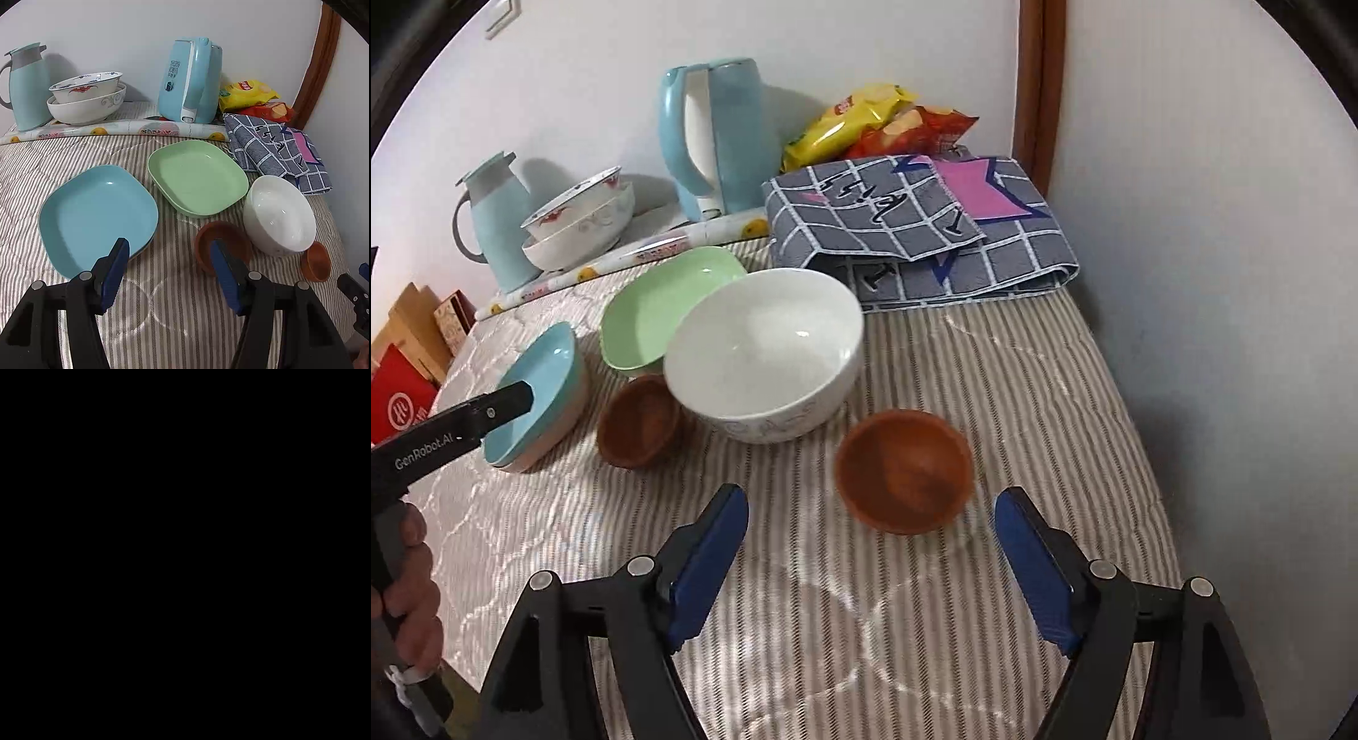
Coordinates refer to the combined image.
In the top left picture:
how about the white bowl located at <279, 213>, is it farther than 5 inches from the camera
Yes.
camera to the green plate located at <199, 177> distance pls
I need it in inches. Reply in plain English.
The camera is 11.6 inches from the green plate located at <199, 177>.
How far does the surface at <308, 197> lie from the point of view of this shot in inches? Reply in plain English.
Roughly 12.9 inches.
